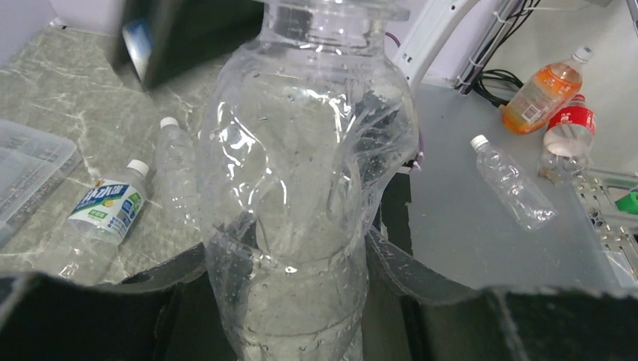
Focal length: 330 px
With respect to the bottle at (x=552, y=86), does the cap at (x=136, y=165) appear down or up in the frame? down
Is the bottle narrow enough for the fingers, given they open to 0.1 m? yes
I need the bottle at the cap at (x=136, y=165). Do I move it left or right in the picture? left
